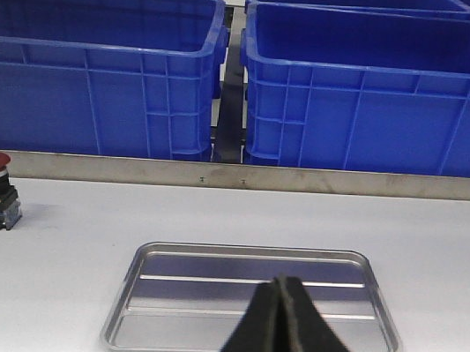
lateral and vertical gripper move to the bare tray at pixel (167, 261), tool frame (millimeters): left 104 / down 138
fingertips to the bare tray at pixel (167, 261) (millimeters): 325
